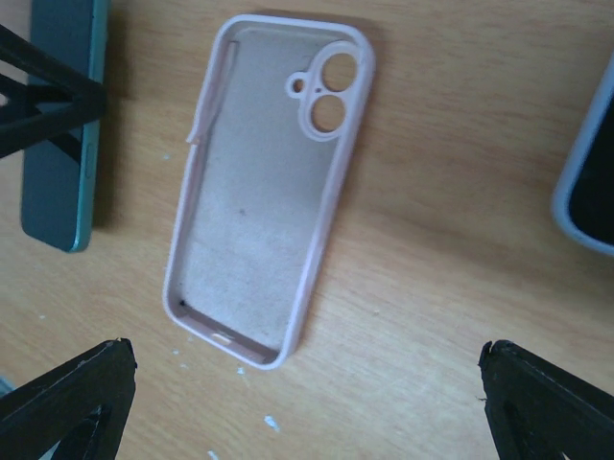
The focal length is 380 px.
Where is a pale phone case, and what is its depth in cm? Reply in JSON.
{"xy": [265, 172], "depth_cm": 17.8}
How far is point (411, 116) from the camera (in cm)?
15.0
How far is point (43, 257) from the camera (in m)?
0.249
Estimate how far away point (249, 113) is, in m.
0.179
